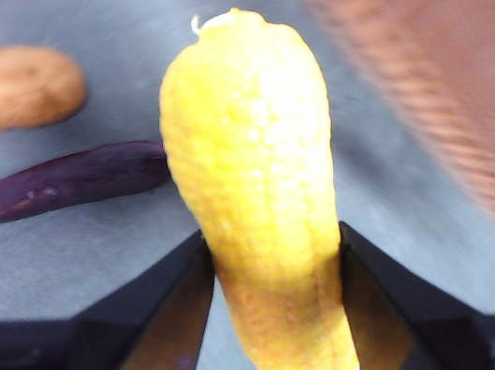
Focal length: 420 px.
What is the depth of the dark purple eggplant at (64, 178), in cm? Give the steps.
Actual size ~ 3.6 cm
Endpoints: (60, 158), (71, 205)
Size in the image = sqrt((71 - 60)**2 + (205 - 158)**2) = 48 px
Depth = focal length * actual size / size in the image = 420 * 3.6 / 48 = 31.5 cm
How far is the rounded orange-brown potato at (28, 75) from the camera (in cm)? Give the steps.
Actual size ~ 6.3 cm
Endpoints: (28, 46), (28, 126)
Size in the image = 126 - 46 = 80 px
Depth = focal length * actual size / size in the image = 420 * 6.3 / 80 = 33.1 cm
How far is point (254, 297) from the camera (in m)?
0.150
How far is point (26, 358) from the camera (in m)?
0.082
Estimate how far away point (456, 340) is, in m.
0.099
